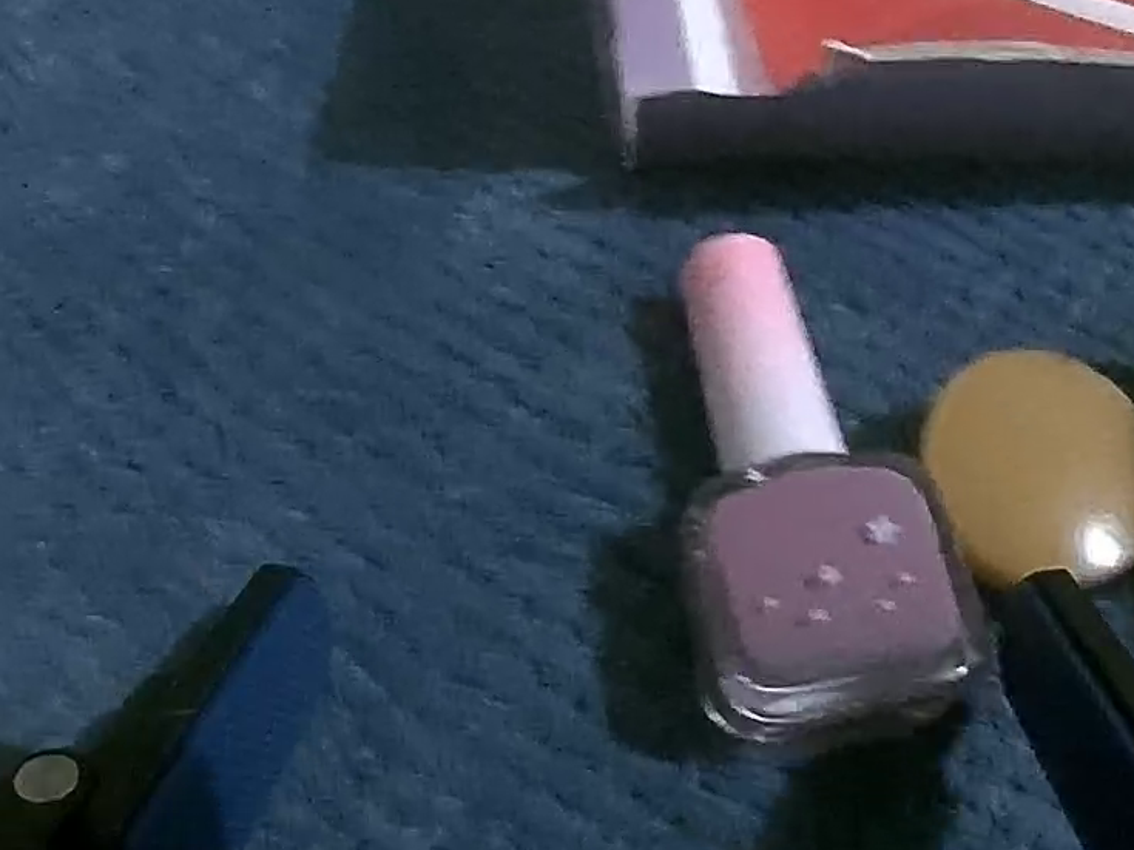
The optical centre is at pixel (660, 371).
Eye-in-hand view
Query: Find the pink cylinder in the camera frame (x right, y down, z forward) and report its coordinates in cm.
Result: (1.4, 0.9, 13.0)
